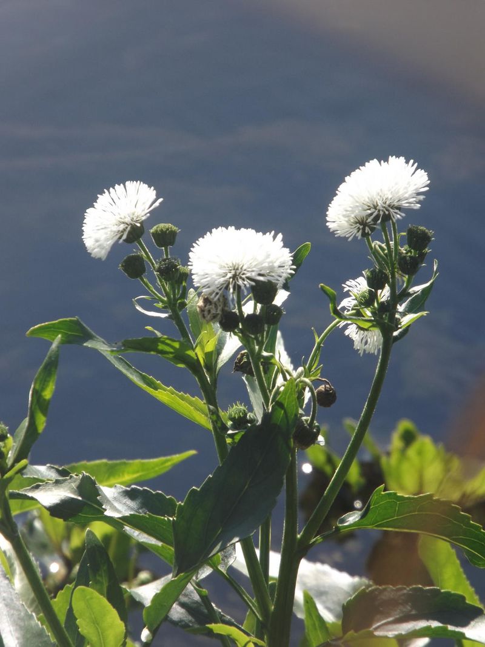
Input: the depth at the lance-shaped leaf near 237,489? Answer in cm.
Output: Approximately 22.0cm.
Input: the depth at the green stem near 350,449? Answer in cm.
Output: Approximately 23.3cm.
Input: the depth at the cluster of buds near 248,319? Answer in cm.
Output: Approximately 22.4cm.
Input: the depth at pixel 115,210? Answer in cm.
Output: Approximately 24.6cm.
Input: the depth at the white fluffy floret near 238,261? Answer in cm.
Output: Approximately 22.2cm.
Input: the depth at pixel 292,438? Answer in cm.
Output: Approximately 22.1cm.
